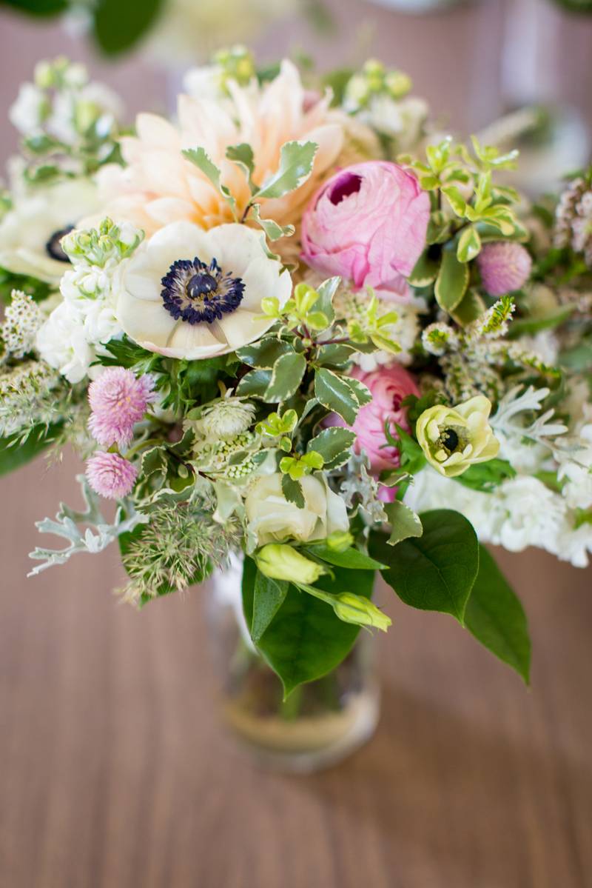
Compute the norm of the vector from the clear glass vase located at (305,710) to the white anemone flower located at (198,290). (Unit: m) about 0.326m
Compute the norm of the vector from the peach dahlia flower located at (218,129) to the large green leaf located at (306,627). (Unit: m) about 0.208m
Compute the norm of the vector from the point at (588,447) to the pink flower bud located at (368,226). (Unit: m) about 0.123m
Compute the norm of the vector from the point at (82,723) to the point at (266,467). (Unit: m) about 0.333m
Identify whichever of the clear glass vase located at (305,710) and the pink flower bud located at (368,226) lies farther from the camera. the clear glass vase
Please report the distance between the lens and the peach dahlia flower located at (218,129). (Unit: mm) about 510mm
